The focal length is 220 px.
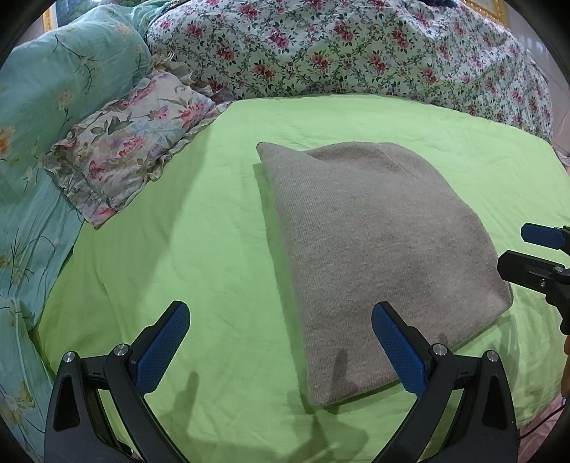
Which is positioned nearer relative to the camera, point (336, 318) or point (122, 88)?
point (336, 318)

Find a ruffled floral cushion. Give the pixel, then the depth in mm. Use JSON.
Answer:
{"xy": [132, 142], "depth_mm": 333}

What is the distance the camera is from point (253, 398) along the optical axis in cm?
15.2

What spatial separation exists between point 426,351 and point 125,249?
366 mm

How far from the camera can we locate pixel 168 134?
38.4cm

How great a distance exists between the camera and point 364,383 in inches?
4.86

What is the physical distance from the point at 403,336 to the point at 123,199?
0.47 metres

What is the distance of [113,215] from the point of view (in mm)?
336

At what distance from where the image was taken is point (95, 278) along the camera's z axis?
24.0 cm

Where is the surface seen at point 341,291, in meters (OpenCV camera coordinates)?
(0.045, 0.039, 0.155)

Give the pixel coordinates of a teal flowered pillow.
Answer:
(53, 93)

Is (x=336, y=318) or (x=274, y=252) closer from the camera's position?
(x=336, y=318)

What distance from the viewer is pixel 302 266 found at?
0.18 m

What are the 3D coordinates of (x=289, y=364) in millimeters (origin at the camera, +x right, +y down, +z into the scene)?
(7, 109, 168)

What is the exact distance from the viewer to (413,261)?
15.7 centimetres

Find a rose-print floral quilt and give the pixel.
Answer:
(356, 46)

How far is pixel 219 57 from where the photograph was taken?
394 millimetres

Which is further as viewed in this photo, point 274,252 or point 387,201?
point 274,252

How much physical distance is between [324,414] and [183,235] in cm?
26.6

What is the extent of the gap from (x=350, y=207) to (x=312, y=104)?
0.36 metres
